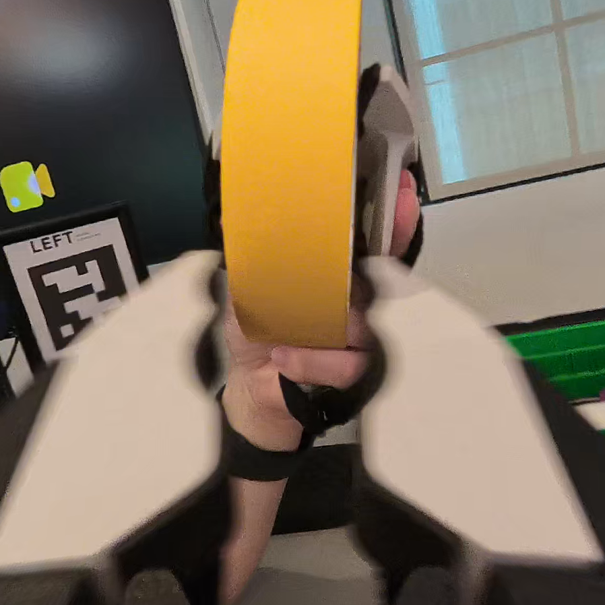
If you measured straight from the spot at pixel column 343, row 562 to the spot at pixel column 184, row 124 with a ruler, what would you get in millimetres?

1261 millimetres.

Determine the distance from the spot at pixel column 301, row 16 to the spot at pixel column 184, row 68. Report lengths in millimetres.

1445 millimetres.

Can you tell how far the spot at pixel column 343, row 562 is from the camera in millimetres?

466 millimetres.

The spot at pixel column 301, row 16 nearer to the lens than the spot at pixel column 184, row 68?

Yes.

